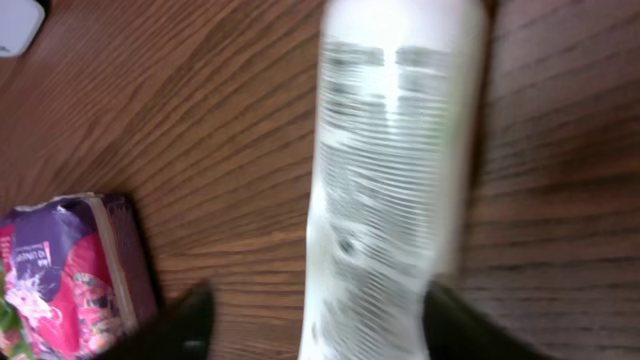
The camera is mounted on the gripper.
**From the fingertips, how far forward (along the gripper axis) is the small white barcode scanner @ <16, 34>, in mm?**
around 219 mm

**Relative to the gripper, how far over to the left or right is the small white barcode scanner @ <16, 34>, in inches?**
9.9 in to the left

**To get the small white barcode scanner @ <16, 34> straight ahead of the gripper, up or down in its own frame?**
up

